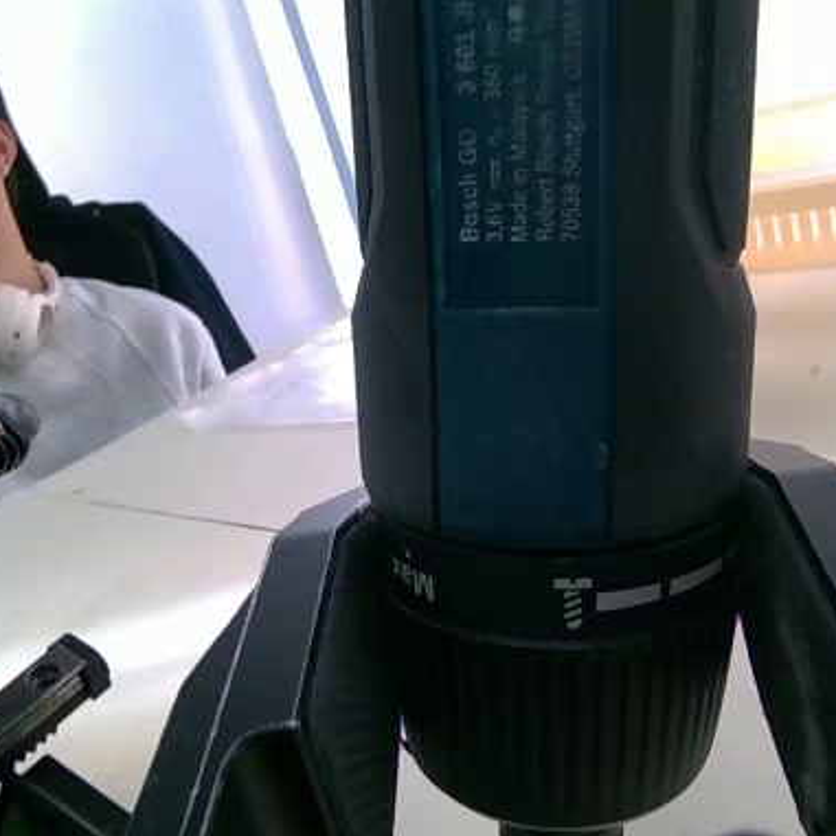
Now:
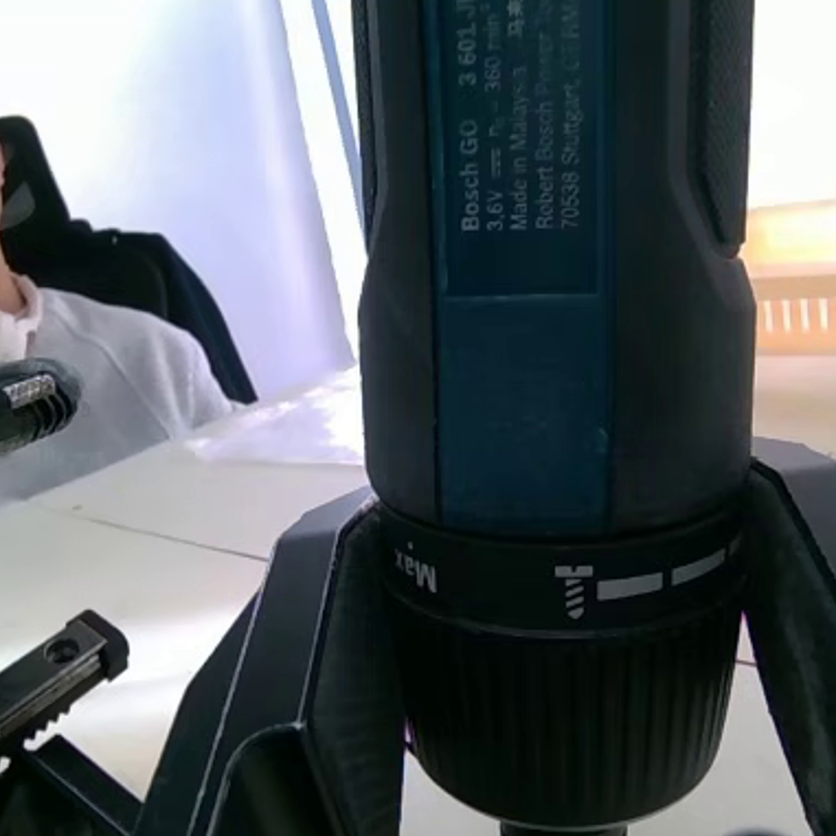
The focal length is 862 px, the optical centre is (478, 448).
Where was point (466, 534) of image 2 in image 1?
moved
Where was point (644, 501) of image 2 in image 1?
moved
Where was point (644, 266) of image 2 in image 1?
moved
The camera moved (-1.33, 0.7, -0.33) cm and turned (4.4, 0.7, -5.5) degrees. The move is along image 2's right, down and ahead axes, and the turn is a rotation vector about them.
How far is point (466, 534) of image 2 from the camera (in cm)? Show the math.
Same point in image 1: it moved, so can't triangulate
Estimated depth ≈ 7.4 cm
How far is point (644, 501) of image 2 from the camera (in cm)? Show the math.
Same point in image 1: it moved, so can't triangulate
Estimated depth ≈ 7.2 cm
